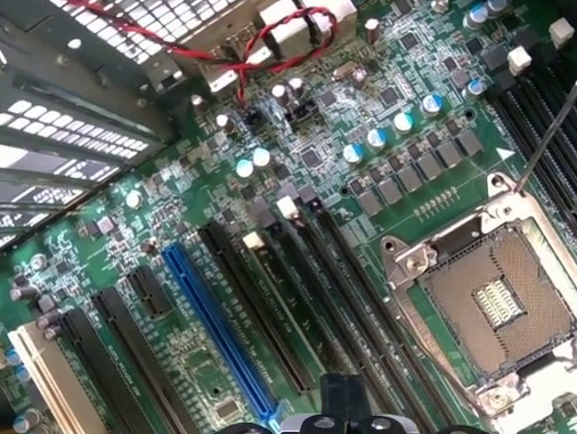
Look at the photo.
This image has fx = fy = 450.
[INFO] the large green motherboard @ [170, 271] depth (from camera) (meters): 0.211
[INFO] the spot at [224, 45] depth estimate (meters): 0.201
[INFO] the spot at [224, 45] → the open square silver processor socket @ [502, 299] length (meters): 0.170
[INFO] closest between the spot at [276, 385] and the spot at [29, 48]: spot at [29, 48]
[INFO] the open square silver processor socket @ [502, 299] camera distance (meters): 0.200
